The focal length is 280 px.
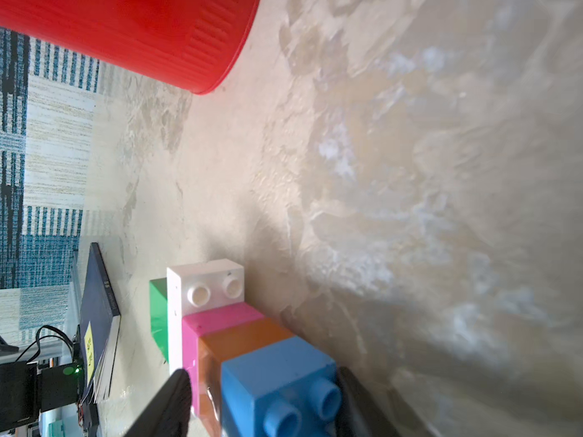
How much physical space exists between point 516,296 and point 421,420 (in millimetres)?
43

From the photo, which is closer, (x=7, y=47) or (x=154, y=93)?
(x=154, y=93)

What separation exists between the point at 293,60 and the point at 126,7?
0.258 feet

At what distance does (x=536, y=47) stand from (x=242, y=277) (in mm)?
118

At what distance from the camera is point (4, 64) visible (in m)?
0.443

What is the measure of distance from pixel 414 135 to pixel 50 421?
101.0 centimetres

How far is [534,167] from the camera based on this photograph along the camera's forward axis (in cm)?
7.3

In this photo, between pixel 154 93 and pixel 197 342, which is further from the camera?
pixel 154 93

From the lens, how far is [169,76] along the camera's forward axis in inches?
6.58

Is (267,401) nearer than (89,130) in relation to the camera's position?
Yes

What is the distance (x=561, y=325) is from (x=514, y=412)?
0.022 meters

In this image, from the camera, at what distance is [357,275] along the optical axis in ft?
0.339

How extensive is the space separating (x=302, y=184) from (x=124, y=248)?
28.7cm

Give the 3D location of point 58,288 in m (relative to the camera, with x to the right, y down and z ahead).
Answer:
(-0.609, 0.171, 0.670)

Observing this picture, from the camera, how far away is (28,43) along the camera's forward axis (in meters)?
0.452

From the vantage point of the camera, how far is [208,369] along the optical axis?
94 mm

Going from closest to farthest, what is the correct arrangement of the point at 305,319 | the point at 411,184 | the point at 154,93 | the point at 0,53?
the point at 411,184, the point at 305,319, the point at 154,93, the point at 0,53

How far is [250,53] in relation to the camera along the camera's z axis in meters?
0.156

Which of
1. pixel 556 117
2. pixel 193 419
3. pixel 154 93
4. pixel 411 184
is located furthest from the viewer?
pixel 154 93

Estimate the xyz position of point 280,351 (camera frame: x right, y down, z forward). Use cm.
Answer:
(-0.4, 4.1, 9.3)

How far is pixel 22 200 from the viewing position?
540 millimetres

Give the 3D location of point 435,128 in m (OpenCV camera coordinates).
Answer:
(0.041, -0.024, 0.088)

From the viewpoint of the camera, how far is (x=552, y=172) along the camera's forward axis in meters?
0.071
